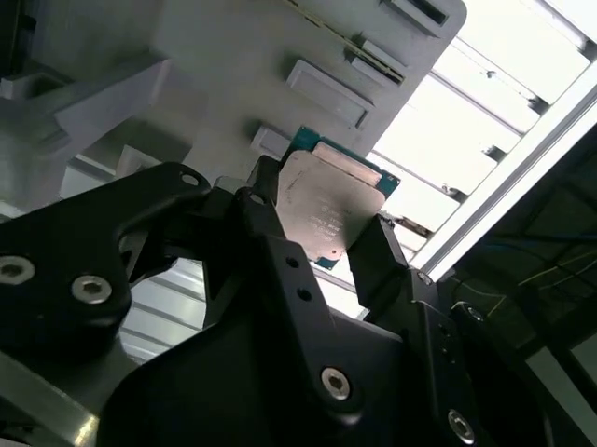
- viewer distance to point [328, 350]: 7 cm
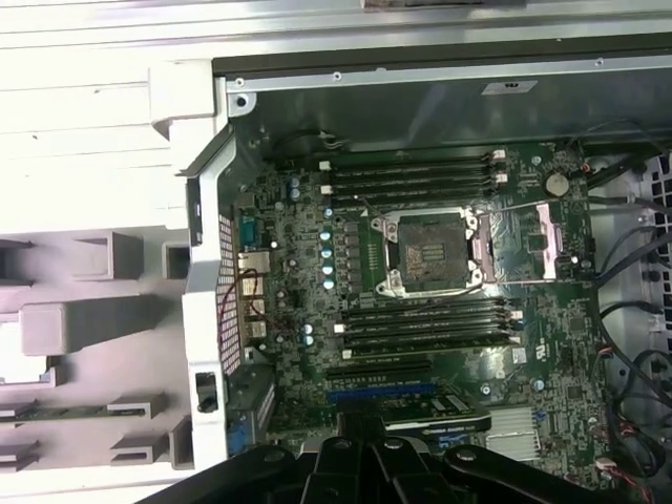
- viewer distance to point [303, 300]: 36 cm
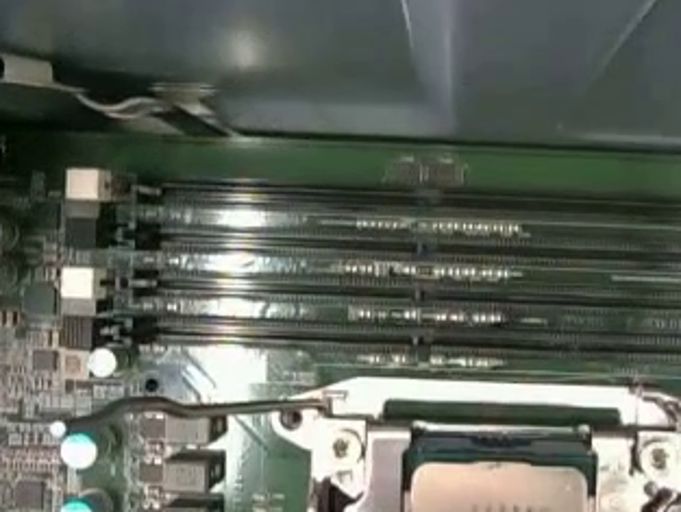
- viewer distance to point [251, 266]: 20 cm
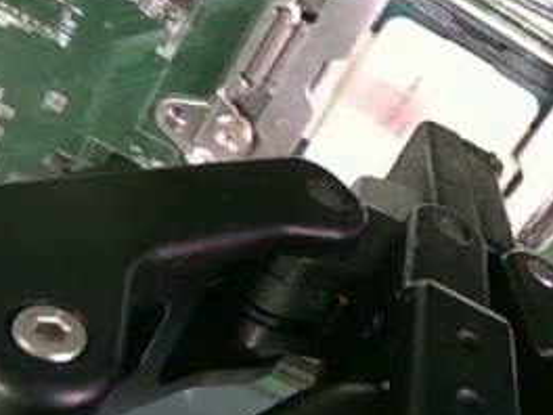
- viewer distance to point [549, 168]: 18 cm
